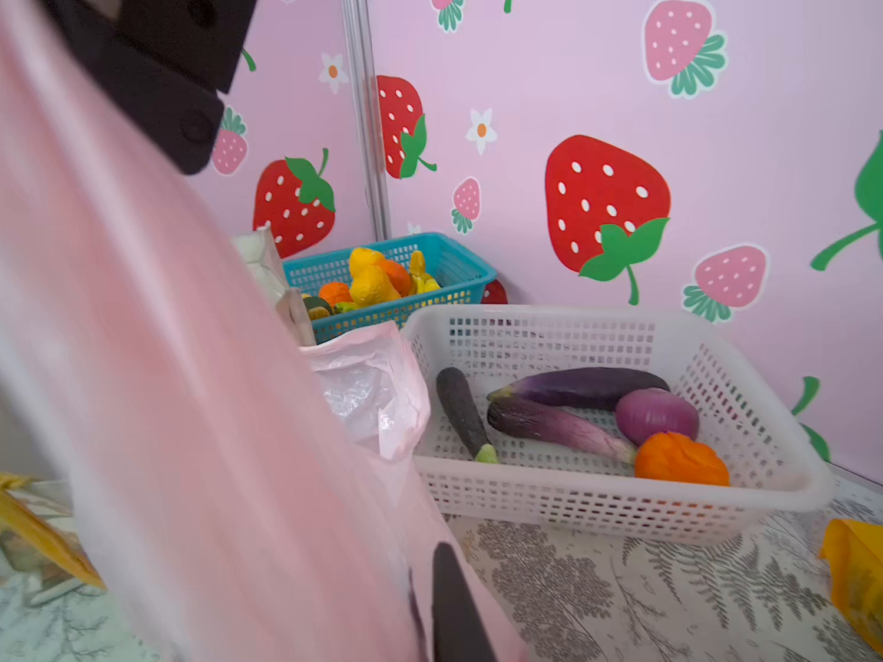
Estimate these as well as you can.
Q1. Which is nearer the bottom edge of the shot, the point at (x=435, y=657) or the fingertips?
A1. the point at (x=435, y=657)

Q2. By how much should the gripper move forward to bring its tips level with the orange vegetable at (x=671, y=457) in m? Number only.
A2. 0.204

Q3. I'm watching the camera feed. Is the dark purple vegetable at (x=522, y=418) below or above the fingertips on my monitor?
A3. above

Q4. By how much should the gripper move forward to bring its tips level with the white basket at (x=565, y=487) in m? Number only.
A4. 0.150

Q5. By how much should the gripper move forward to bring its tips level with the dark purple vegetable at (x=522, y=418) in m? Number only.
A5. 0.293

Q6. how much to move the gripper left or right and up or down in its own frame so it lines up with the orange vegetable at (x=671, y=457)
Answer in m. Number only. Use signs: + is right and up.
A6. [0.224, -0.152]

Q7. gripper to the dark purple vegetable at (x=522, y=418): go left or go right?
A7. right

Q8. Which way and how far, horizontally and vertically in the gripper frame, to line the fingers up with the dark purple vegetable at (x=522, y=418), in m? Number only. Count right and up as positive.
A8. [0.118, -0.178]

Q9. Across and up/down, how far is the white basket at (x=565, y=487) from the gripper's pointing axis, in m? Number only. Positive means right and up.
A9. [0.108, -0.128]

